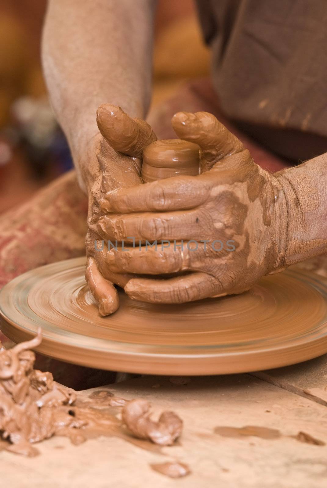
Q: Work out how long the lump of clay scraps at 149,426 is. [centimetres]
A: 4.1 centimetres.
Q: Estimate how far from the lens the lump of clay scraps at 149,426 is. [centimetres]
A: About 54.9 centimetres from the camera.
